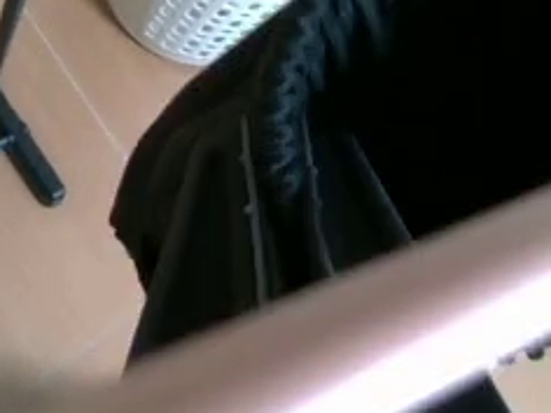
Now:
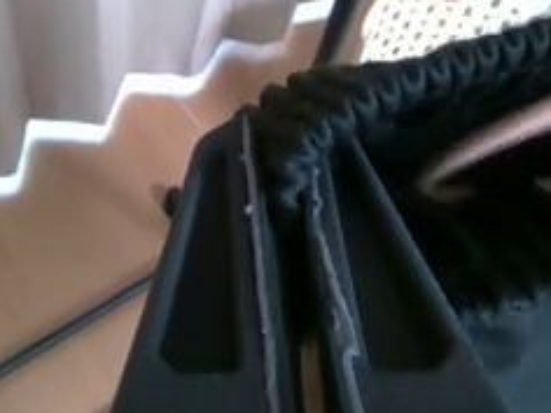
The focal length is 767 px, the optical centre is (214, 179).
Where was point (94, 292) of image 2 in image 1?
out of view
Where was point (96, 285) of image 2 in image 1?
out of view
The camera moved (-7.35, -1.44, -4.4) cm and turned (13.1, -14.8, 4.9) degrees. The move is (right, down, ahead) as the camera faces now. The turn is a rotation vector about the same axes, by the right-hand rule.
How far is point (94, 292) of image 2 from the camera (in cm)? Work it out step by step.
Same point in image 1: out of view, so can't triangulate
Depth ≈ 125.7 cm
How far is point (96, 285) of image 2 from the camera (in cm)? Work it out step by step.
Same point in image 1: out of view, so can't triangulate
Depth ≈ 126.5 cm
